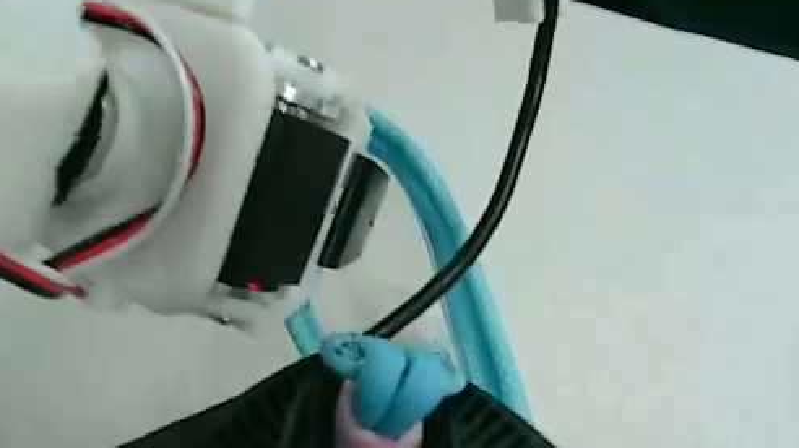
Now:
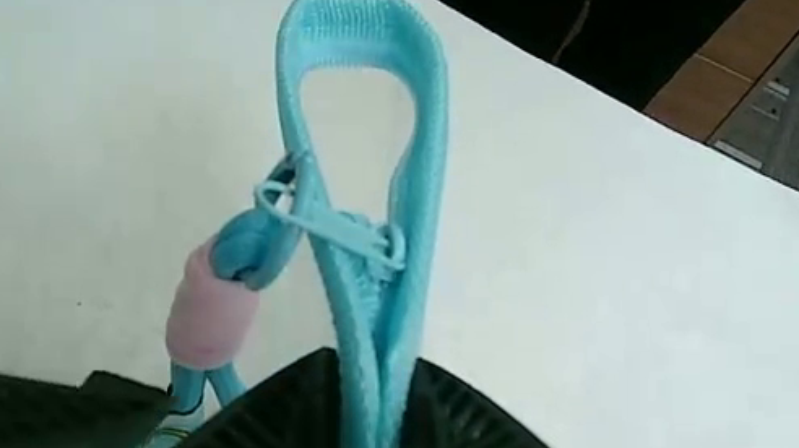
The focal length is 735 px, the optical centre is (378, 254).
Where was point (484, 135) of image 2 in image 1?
[666, 138]
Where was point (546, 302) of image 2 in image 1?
[762, 296]
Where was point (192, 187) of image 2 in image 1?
[394, 238]
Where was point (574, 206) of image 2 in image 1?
[776, 193]
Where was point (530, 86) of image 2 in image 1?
[706, 80]
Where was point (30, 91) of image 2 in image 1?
hidden
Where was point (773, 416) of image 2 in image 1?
out of view
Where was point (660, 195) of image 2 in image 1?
out of view
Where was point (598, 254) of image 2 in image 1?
out of view
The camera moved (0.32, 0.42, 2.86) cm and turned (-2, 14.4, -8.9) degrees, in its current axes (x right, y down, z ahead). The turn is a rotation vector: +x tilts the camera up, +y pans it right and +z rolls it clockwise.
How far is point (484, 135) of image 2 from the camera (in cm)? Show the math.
In image 1: (666, 138)
Lens distortion: small
Without the rotation = (666, 138) rotated by (2, -14.4, 8.9) degrees = (485, 149)
Shift in y = 149 - 135 = 14 px
Pixels from centre = 149 - 254 = -105 px
Depth = (focal length · move down - pixels from centre · move ahead) / shift = (735 · 0.42 - (-105) · 2.86) / 14 = (308.7 - (-300.3)) / 14 = 609 / 14 = 43.5 cm
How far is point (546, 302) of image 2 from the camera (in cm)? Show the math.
In image 1: (762, 296)
Lens distortion: small
Without the rotation = (762, 296) rotated by (2, -14.4, 8.9) degrees = (542, 308)
Shift in y = 308 - 302 = 6 px, too small to triangulate
Depth by eye ≈ 39.1 cm
